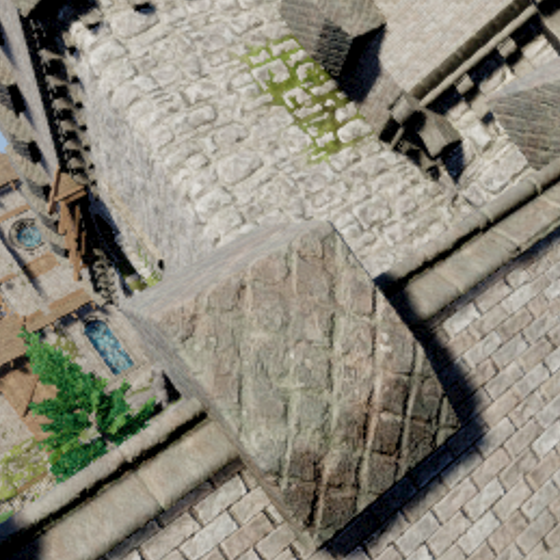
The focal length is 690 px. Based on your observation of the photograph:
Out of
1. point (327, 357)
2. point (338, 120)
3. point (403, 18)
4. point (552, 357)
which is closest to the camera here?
point (327, 357)

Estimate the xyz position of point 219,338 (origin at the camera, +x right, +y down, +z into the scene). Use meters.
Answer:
(-0.34, 0.38, 4.58)

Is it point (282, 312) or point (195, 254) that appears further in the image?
point (195, 254)

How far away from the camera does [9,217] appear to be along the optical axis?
47.3 meters

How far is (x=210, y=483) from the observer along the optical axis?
15.7ft

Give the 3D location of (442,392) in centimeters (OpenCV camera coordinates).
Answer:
(118, 81, 481)

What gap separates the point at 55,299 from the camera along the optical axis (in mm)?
46245

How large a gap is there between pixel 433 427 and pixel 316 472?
3.01 feet

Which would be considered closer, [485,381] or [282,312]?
[282,312]

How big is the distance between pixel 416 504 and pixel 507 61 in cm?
1045

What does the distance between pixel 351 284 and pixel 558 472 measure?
7.54 ft

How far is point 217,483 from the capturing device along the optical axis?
15.8 ft

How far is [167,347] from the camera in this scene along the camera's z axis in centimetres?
479

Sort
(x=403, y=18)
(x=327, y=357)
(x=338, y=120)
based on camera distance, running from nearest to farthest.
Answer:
1. (x=327, y=357)
2. (x=403, y=18)
3. (x=338, y=120)

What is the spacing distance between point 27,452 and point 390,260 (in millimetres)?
40263

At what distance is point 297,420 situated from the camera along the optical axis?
14.7ft

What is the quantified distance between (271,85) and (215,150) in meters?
2.00

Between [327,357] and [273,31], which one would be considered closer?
[327,357]

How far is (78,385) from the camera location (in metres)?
26.5

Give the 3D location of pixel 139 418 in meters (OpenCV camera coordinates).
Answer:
(-4.74, 5.04, 26.49)

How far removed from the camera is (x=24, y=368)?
4766 cm

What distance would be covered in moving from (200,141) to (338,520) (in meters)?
11.0

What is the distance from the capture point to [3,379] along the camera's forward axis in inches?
1857
